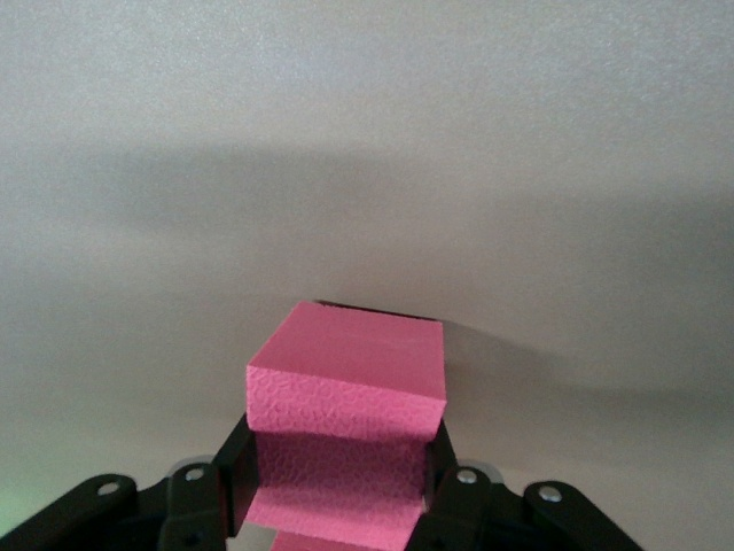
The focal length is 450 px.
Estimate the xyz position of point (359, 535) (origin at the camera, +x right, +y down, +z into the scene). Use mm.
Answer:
(-4, 84, 145)

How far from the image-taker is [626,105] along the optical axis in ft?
0.482

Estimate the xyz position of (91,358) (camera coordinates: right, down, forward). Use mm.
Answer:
(-141, 40, 223)

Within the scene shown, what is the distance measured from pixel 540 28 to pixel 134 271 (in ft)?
0.621

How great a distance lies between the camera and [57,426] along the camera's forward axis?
0.243m

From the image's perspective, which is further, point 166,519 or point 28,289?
point 28,289

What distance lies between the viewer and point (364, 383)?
12.9 cm

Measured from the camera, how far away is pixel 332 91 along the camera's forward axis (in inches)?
6.33

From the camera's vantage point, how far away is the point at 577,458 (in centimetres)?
19.5

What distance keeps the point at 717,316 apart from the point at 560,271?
60mm

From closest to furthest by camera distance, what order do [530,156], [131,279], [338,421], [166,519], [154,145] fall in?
1. [166,519]
2. [338,421]
3. [530,156]
4. [154,145]
5. [131,279]

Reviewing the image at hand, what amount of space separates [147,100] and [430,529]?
178 mm

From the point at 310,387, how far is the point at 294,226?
7.5 cm

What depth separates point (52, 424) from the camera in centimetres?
24.3

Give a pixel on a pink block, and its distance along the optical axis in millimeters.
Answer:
(345, 402), 130 millimeters

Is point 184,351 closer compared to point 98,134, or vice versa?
point 98,134

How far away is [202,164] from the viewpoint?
17.8 centimetres

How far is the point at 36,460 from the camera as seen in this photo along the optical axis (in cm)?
25.5
